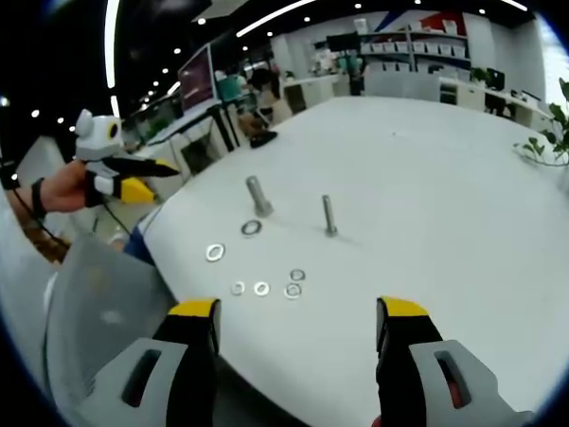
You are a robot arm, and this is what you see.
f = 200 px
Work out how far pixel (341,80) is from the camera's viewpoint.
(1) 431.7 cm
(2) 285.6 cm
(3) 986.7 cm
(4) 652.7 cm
2

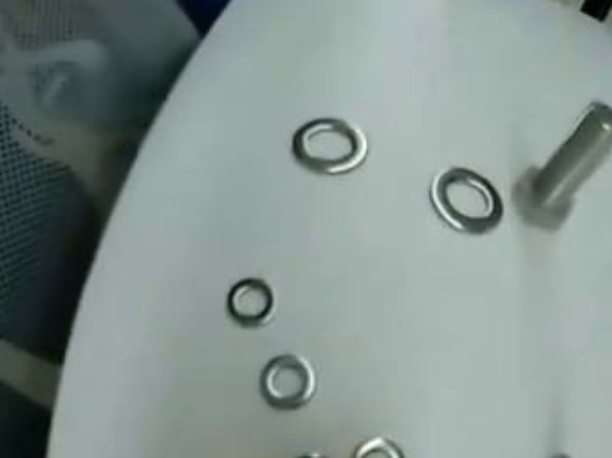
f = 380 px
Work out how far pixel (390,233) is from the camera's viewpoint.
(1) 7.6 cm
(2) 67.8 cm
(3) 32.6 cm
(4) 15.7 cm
4

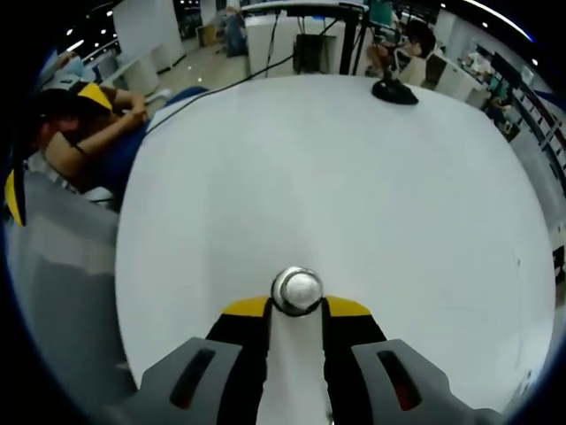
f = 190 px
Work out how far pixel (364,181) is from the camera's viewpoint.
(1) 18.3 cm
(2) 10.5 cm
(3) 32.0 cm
1

